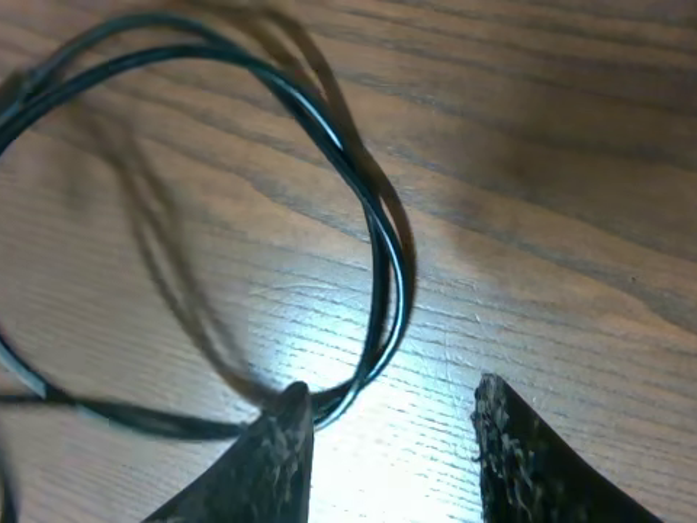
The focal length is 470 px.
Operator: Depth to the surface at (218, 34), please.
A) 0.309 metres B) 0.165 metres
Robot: B
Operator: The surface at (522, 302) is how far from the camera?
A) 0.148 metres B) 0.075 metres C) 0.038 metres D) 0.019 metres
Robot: A
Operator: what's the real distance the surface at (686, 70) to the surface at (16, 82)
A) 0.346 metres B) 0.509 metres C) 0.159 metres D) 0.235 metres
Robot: D
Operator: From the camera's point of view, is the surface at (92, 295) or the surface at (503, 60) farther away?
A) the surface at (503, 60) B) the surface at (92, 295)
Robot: B
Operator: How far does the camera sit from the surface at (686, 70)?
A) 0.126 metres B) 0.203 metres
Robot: A
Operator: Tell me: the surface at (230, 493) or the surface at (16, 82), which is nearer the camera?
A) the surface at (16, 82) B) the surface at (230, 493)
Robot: B
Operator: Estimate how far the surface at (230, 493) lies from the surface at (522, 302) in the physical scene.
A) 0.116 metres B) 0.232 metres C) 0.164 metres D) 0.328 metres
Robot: A
